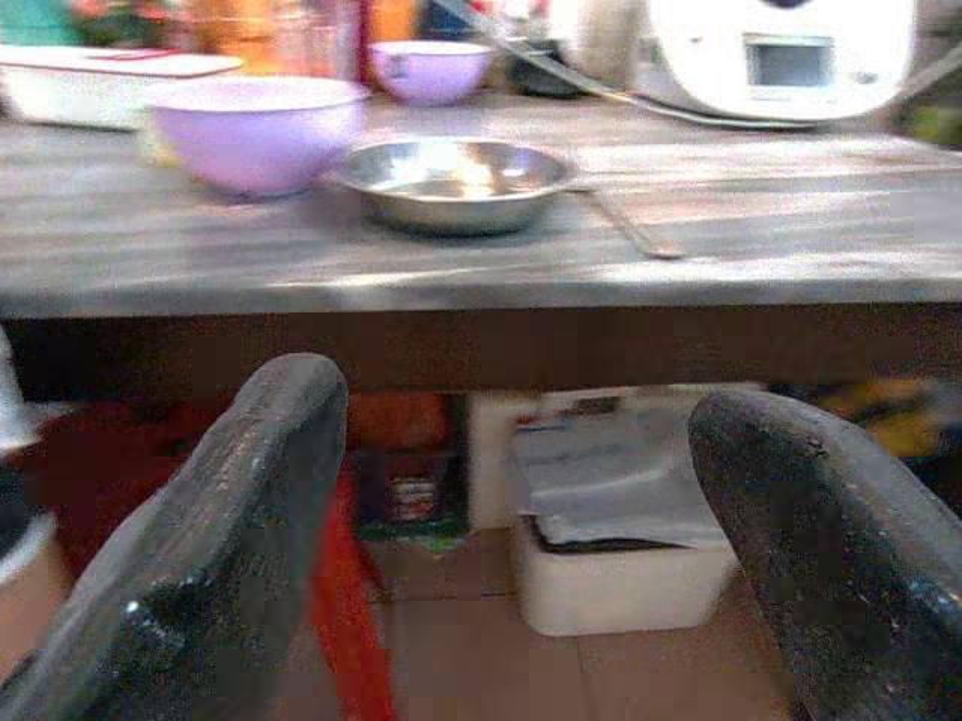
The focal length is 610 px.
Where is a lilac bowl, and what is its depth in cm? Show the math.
Location: (259, 135)
Endpoints: (163, 136), (355, 136)
Apparent size = 355 - 163 = 192 px
Physical size ≈ 12.1 cm
Depth = focal length * physical size / apparent size = 610 * 12.1 / 192 = 38.4 cm
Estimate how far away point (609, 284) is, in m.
0.32
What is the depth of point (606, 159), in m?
0.54
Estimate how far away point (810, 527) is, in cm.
7.3
